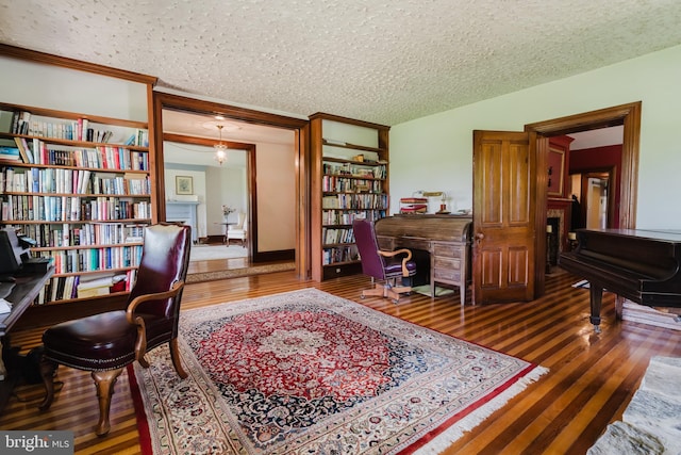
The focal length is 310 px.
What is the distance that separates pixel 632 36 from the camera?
2645mm

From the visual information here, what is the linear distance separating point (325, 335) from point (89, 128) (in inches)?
125

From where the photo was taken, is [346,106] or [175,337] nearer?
[175,337]

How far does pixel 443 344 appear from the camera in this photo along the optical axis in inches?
101

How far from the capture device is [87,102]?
3232 millimetres

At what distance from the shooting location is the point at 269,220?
6.86m

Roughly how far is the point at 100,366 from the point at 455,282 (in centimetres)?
343

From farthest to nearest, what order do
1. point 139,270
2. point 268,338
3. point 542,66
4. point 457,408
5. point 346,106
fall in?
point 346,106 → point 542,66 → point 268,338 → point 139,270 → point 457,408

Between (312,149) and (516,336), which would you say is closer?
(516,336)

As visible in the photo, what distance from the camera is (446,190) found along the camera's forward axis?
4.73 metres

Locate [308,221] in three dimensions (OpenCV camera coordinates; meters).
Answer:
(-0.53, -0.10, 5.09)

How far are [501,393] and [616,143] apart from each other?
745 cm

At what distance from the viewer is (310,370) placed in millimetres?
2168

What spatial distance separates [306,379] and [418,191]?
12.2 feet

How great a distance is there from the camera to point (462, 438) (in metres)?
1.53

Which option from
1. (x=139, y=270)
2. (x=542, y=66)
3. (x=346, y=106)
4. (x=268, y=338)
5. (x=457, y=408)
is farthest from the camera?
(x=346, y=106)

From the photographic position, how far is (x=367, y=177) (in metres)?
5.43

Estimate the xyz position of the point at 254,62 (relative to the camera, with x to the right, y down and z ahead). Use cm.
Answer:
(-86, -165, 313)

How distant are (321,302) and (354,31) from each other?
281 centimetres

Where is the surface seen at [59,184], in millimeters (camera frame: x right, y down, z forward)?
(-2739, -414, 3037)

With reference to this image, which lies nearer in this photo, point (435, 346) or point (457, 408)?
point (457, 408)

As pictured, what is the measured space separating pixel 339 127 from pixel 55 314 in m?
4.38

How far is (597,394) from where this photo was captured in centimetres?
187
